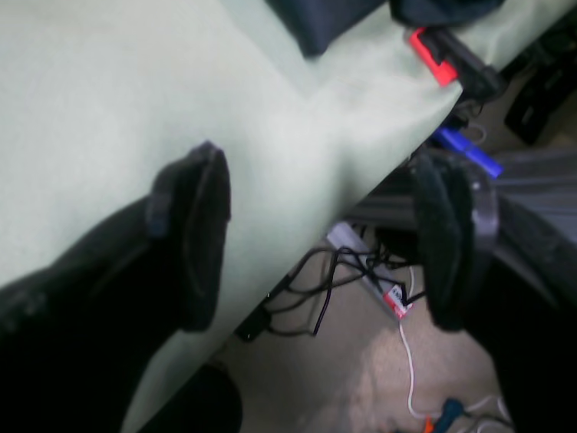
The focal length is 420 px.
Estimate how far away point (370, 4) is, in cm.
19.6
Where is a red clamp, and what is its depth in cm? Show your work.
Position in the image: (443, 69)
Edges: (414, 31), (451, 82)
Size in the image = √((451 - 414)² + (82 - 31)²) = 63 px
Real size ≈ 3.3 cm
Distance from the camera = focal length · real size / size in the image = 420 · 3.3 / 63 = 22.0 cm
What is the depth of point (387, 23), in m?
0.217
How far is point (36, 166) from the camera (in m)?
0.166
